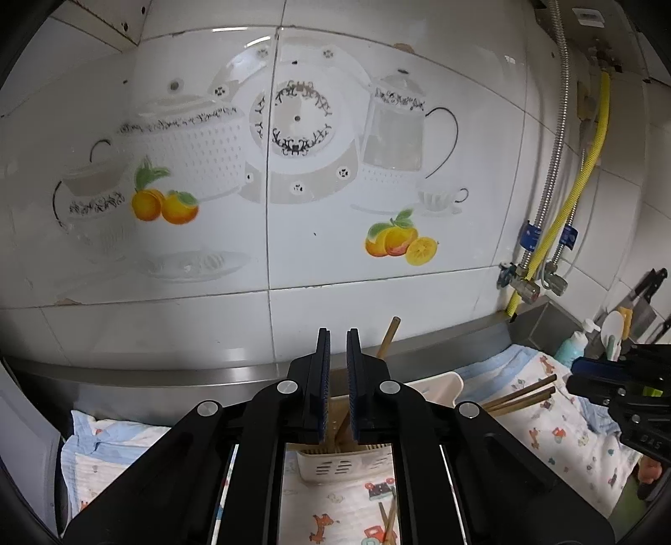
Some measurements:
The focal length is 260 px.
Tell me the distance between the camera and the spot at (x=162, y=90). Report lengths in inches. 5.2
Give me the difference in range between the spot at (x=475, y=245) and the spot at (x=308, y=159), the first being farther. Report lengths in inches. 4.7
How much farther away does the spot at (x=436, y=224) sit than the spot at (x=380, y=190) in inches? 1.7
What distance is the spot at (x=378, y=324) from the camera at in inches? 13.2
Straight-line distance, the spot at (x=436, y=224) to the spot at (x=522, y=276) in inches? 8.2
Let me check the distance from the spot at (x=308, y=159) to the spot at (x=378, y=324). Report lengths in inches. 8.8
